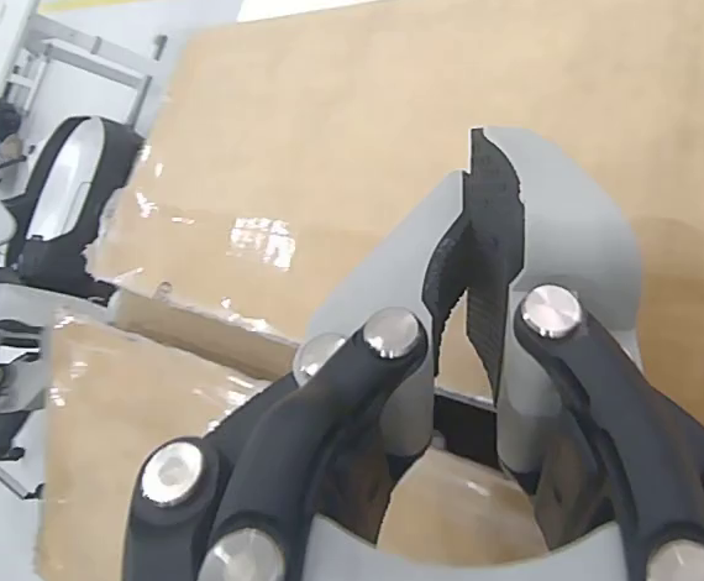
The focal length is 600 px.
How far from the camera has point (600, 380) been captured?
0.083 m

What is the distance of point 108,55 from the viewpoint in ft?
6.755

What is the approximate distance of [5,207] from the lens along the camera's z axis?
2.321m

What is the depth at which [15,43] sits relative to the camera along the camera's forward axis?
1.816 m

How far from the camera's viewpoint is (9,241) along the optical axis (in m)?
2.239
